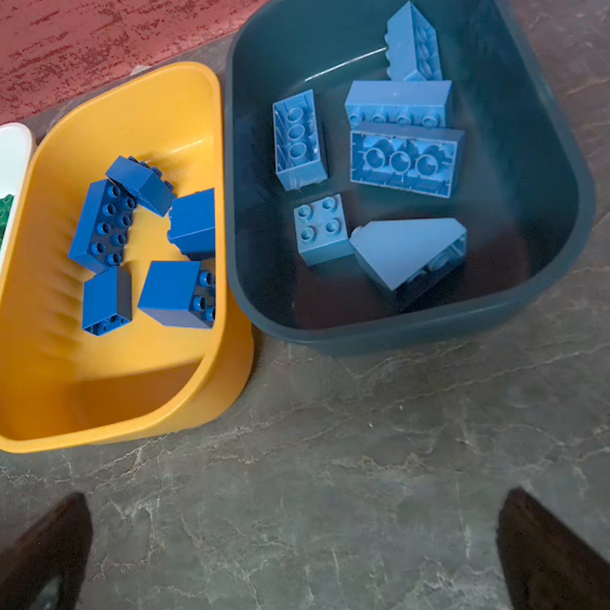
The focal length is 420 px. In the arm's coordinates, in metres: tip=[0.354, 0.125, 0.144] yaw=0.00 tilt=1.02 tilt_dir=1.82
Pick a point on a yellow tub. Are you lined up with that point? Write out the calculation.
Yellow tub: pixel (70, 389)
Where the gripper would land if lowered straight down: (385, 522)
Gap right in the image: about -0.205 m
Gap up in the image: about 0.079 m
Image right, in the arm's axes = (cos(yaw), sin(yaw)) = (cos(0.00), sin(0.00)) = (1.000, 0.000)
Image up, in the arm's axes = (-sin(yaw), cos(yaw)) = (0.000, 1.000)
Move = gap right * image right + gap up * image up = -0.205 * (1.000, 0.000) + 0.079 * (0.000, 1.000) = (-0.205, 0.079) m
New position = tip + move = (0.354, 0.125) + (-0.205, 0.079) = (0.149, 0.204) m
Length of the move = sqrt((-0.205)^2 + 0.079^2) = 0.220 m
Lined up (within 0.02 m)? 0.220 >= 0.02, so no
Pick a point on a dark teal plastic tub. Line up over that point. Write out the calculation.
Dark teal plastic tub: pixel (309, 43)
Where the gripper would land if lowered straight down: (385, 522)
Gap right in the image: about -0.013 m
Gap up in the image: about 0.297 m
Image right, in the arm's axes = (cos(yaw), sin(yaw)) = (cos(0.00), sin(0.00)) = (1.000, 0.000)
Image up, in the arm's axes = (-sin(yaw), cos(yaw)) = (0.000, 1.000)
Move = gap right * image right + gap up * image up = -0.013 * (1.000, 0.000) + 0.297 * (0.000, 1.000) = (-0.013, 0.297) m
New position = tip + move = (0.354, 0.125) + (-0.013, 0.297) = (0.341, 0.422) m
Length of the move = sqrt((-0.013)^2 + 0.297^2) = 0.297 m
Lined up to begin with (within 0.02 m)? 0.297 >= 0.02, so no
